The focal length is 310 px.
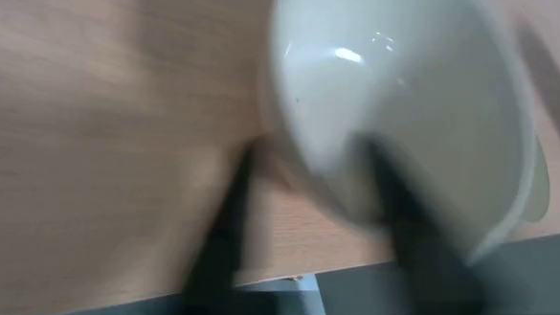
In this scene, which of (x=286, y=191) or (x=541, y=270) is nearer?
(x=286, y=191)

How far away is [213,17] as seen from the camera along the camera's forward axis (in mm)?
188

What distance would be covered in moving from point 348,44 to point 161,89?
10.0 centimetres

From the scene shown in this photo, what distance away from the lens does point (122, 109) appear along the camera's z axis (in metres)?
0.156

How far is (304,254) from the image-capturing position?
185mm

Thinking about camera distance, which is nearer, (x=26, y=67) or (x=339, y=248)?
(x=26, y=67)

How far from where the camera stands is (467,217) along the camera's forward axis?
141 mm

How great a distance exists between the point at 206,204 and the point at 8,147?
0.084 m

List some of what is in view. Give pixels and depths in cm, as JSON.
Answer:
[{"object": "deep white bowl", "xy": [414, 107], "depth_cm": 15.6}]

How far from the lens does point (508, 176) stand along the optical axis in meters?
0.138

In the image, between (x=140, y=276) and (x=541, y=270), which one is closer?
(x=140, y=276)

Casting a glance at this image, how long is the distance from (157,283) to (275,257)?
0.203ft

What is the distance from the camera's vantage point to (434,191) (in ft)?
0.488

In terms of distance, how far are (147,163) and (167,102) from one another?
35 mm

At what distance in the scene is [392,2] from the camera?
0.463ft

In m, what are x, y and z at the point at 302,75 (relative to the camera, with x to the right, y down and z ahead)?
(0.011, -0.039, 0.147)

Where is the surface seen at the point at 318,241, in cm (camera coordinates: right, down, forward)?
(2.4, 5.2, 19.1)

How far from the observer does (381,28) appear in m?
0.148
